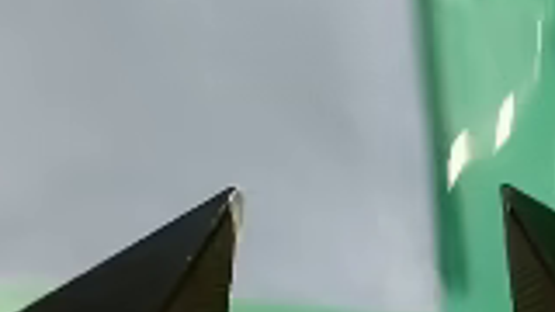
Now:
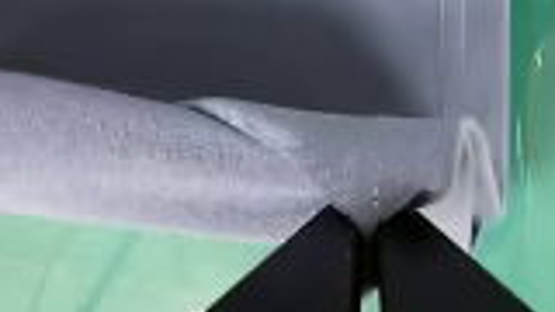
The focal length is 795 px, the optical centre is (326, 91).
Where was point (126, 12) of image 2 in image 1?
out of view
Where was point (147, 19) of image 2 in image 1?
out of view
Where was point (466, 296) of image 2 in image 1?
on the gripper
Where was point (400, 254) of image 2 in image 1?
on the gripper
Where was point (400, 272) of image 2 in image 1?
on the gripper
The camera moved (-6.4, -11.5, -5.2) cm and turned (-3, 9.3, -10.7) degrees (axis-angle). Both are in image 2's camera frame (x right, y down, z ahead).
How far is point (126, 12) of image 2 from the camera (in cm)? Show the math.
Match in image 1: out of view, so can't triangulate
Depth by eye ≈ 24.3 cm
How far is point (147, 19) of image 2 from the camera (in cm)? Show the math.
Match in image 1: out of view, so can't triangulate
Depth by eye ≈ 24.3 cm
